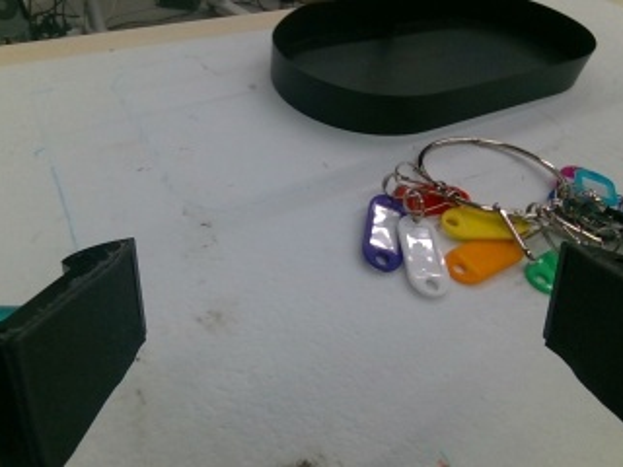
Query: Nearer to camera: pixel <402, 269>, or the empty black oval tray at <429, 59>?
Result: pixel <402, 269>
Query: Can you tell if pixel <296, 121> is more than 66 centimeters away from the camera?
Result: no
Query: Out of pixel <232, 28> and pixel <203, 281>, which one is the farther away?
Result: pixel <232, 28>
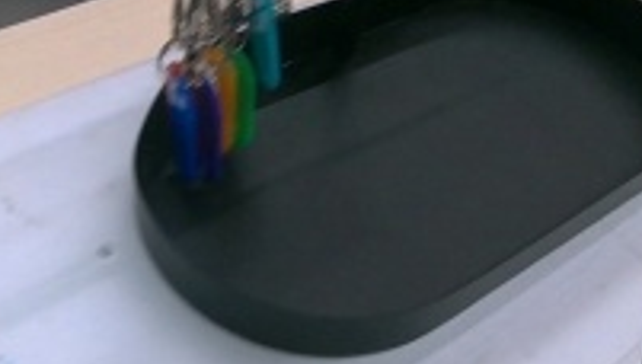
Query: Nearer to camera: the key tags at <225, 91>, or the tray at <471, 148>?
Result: the key tags
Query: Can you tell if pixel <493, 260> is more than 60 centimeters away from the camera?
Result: no
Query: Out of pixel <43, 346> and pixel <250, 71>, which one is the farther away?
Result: pixel <250, 71>
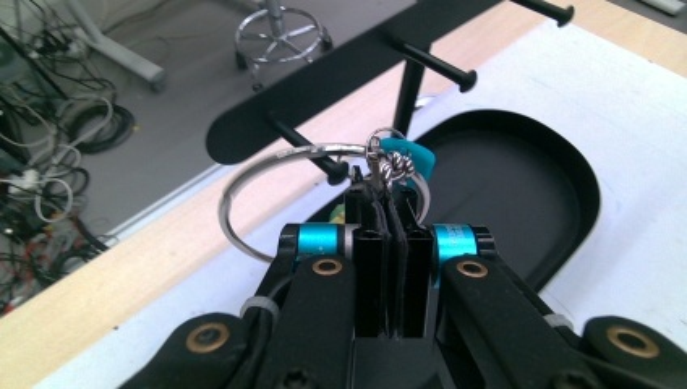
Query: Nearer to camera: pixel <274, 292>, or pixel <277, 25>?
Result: pixel <274, 292>
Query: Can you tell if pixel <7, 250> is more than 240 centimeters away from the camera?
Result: no
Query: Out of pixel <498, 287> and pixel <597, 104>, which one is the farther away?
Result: pixel <597, 104>
